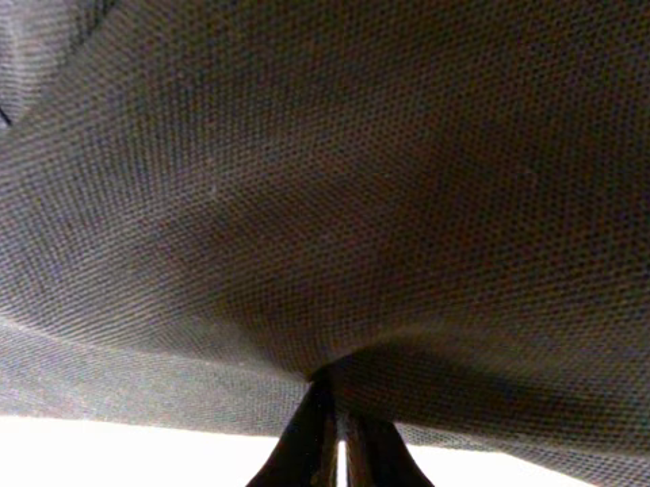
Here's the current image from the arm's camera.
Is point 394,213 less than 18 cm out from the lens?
yes

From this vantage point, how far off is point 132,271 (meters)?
0.088 m

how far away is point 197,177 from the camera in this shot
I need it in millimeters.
81 mm

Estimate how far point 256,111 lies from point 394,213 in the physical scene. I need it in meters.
0.030 m

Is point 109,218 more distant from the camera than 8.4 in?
no

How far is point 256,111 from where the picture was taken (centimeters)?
7.6 cm

